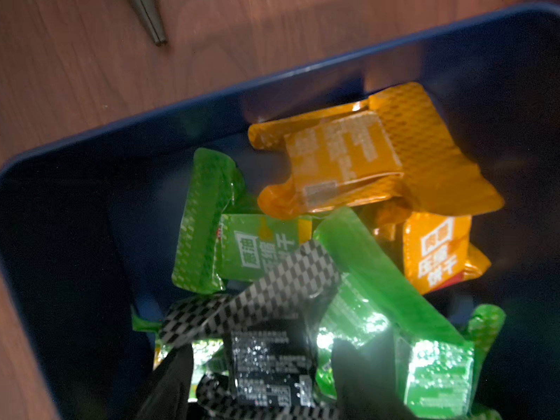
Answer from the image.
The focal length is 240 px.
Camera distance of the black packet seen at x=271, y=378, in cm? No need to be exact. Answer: Approx. 10 cm.
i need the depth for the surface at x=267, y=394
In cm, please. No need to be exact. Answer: Approx. 10 cm.
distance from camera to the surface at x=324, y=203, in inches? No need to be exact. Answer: Approx. 4 in.
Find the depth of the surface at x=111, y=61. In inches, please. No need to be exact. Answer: Approx. 5 in.
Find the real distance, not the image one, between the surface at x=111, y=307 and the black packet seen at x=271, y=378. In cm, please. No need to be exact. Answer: Approx. 8 cm.
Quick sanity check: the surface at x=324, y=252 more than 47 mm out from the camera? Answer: Yep.
